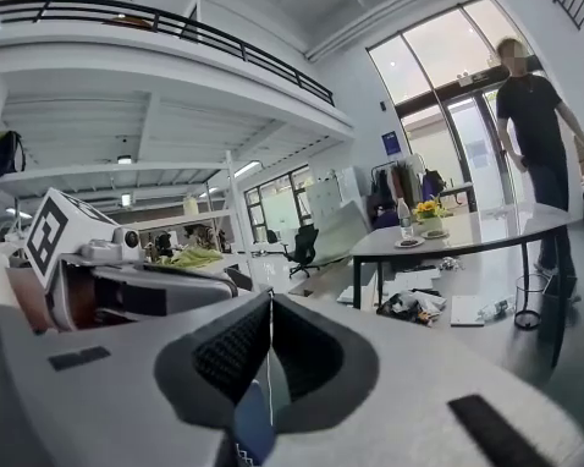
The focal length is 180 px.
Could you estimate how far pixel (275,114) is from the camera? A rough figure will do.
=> 221 cm
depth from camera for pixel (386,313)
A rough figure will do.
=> 139 cm
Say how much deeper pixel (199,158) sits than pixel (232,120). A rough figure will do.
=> 102 cm
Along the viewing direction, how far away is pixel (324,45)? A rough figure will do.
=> 312 cm
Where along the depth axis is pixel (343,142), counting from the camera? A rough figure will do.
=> 405 cm
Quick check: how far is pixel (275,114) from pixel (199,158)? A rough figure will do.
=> 223 cm
